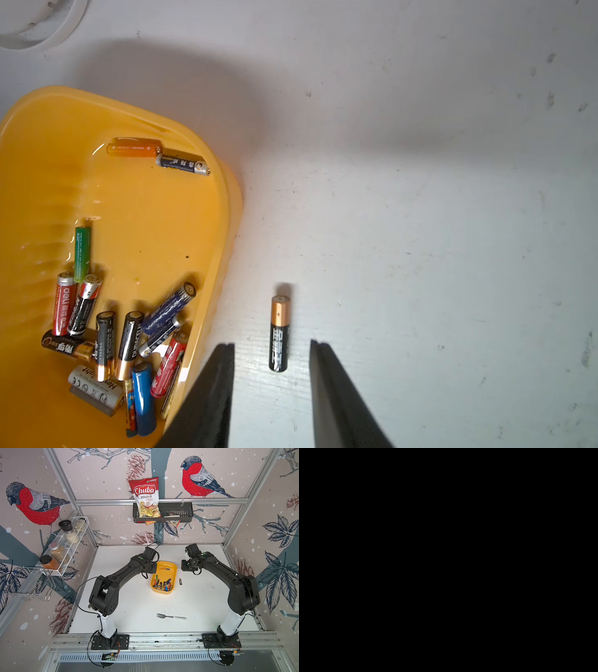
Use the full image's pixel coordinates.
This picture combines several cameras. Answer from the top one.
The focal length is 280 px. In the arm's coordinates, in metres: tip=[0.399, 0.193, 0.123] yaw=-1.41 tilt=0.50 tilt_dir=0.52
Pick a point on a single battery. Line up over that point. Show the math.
Single battery: pixel (279, 334)
Where the gripper would land: (296, 274)
Gap right in the picture ≈ -0.011 m
Gap up in the picture ≈ -0.037 m
Picture right, in the arm's axes = (cos(yaw), sin(yaw)) = (cos(-1.41), sin(-1.41)) = (0.160, -0.987)
Picture up, in the arm's axes = (-sin(yaw), cos(yaw)) = (0.987, 0.160)
Move = gap right × picture right + gap up × picture up = -0.011 × (0.160, -0.987) + (-0.037) × (0.987, 0.160) = (-0.038, 0.005) m
New position = tip + move = (0.399, 0.193) + (-0.038, 0.005) = (0.361, 0.198) m
Length of the move = √((-0.038)² + 0.005²) = 0.038 m
Lined up already (within 0.02 m)? 0.038 ≥ 0.02, so no
